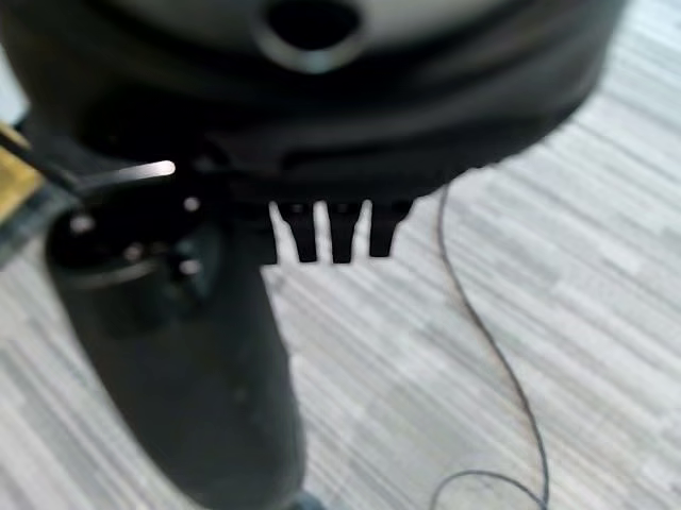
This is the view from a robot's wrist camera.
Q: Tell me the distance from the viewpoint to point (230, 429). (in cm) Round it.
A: approx. 7 centimetres
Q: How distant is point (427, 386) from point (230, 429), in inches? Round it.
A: approx. 20 inches
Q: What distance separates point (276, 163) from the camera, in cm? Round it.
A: approx. 6 centimetres
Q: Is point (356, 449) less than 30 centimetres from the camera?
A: no
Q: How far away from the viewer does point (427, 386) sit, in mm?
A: approx. 516 millimetres
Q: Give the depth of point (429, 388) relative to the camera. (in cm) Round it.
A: approx. 52 centimetres
